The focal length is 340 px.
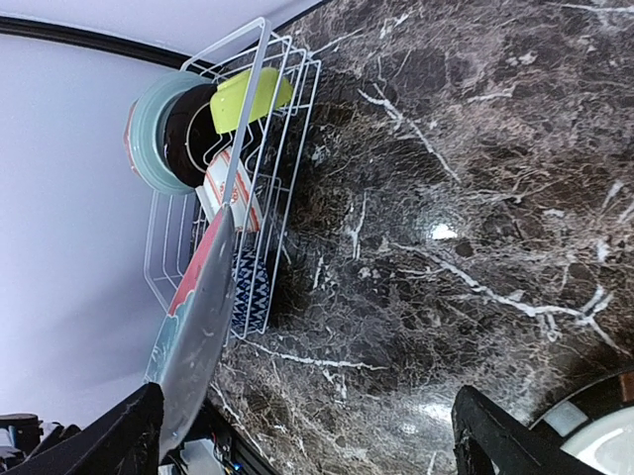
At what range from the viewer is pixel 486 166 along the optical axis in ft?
0.809

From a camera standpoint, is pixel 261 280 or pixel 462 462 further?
pixel 261 280

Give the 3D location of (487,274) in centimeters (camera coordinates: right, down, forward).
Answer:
(14.3, 2.9, 24.2)

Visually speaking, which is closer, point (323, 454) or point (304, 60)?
point (323, 454)

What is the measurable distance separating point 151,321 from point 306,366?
0.486 metres

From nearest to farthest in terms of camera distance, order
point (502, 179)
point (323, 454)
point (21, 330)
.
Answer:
point (502, 179) → point (323, 454) → point (21, 330)

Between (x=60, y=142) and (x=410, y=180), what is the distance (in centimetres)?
66.8

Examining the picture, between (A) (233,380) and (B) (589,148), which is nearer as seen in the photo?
(B) (589,148)

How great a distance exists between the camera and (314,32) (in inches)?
17.03

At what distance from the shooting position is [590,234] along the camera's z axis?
18.0 cm

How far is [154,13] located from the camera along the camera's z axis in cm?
49.2

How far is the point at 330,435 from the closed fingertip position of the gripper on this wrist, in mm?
322

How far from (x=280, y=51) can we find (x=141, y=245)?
49.8cm

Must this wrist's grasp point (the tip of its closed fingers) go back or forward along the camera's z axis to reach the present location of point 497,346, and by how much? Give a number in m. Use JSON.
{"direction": "forward", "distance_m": 0.135}

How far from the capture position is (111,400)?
2.151 feet

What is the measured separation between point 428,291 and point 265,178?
0.285 m

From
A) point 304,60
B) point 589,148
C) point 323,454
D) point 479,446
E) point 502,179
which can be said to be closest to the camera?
point 479,446

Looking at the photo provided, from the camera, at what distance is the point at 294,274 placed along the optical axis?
429mm

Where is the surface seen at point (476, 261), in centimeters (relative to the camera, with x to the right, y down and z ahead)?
(13.6, 1.9, 25.0)

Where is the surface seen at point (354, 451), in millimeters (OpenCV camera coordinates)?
(52, 239, 327)

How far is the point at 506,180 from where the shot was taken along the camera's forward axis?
234mm

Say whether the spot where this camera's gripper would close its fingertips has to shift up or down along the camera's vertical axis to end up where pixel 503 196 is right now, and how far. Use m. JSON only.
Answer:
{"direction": "up", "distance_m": 0.085}

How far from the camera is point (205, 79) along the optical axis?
1.507 feet

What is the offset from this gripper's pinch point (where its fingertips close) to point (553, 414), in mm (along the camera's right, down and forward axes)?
(164, 66, 71)

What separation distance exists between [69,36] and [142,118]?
0.386 metres

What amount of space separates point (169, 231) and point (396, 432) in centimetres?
63.1

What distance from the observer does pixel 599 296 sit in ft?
0.562
